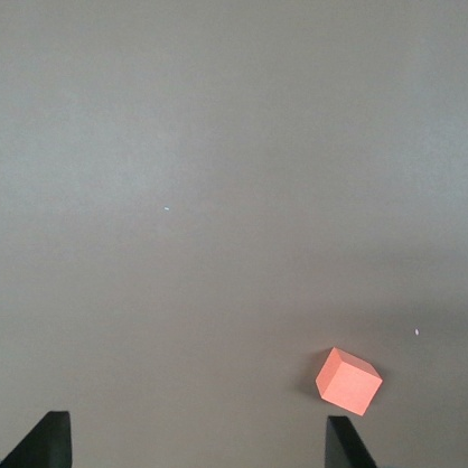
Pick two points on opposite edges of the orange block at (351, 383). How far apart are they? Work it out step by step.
Real size ~ 7.8 cm
Edges: (321, 368), (373, 394)
Size in the image = sqrt((373 - 321)**2 + (394 - 368)**2) = 58 px
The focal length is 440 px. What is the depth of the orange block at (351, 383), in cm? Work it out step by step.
Depth = focal length * real size / size in the image = 440 * 7.8 / 58 = 59.2 cm
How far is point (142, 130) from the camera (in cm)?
59.8
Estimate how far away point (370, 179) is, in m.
0.593
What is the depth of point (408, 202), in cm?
59.5
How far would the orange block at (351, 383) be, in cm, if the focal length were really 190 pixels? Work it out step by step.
Depth = focal length * real size / size in the image = 190 * 7.8 / 58 = 25.6 cm
